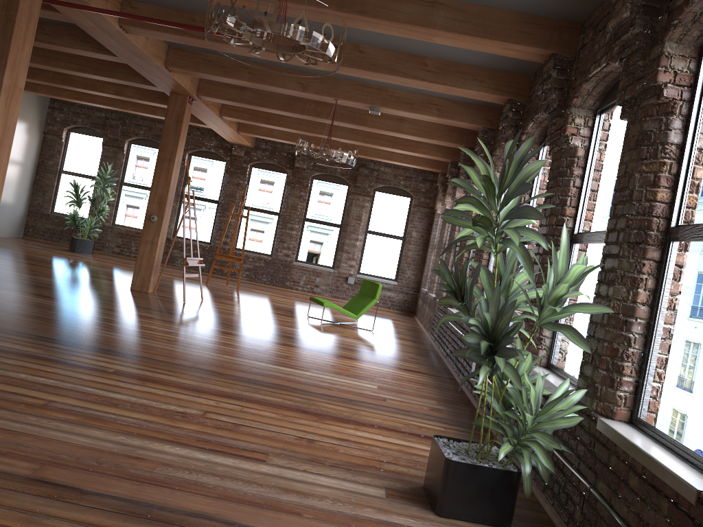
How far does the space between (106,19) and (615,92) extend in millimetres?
4875

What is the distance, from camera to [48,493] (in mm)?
2658

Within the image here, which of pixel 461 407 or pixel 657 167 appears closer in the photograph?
pixel 657 167

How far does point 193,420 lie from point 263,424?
1.58 ft

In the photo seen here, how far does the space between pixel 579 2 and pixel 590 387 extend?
2.80 meters

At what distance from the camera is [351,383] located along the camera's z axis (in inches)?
233

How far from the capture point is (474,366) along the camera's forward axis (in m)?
6.18

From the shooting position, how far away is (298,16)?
314 centimetres

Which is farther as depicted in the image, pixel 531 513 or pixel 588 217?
pixel 588 217

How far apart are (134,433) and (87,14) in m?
4.47

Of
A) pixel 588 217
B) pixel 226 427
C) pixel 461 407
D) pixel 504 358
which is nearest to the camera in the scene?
pixel 504 358

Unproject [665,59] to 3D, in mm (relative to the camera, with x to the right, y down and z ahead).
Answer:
(1650, -925, 3195)

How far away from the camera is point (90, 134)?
14404mm

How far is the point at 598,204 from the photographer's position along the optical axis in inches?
171

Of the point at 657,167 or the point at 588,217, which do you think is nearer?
the point at 657,167

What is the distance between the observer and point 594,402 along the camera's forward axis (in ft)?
10.8

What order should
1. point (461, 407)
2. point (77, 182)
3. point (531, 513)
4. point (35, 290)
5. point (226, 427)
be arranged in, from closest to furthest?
point (531, 513) < point (226, 427) < point (461, 407) < point (35, 290) < point (77, 182)

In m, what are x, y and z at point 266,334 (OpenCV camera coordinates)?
(-1.08, 1.26, 7.70)

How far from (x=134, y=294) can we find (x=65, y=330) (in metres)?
3.12

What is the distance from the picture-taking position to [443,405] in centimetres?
574

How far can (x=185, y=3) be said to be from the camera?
20.1 feet

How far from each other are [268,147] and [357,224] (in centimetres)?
273

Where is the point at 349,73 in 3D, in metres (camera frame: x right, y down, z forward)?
(-0.02, -1.74, 6.53)
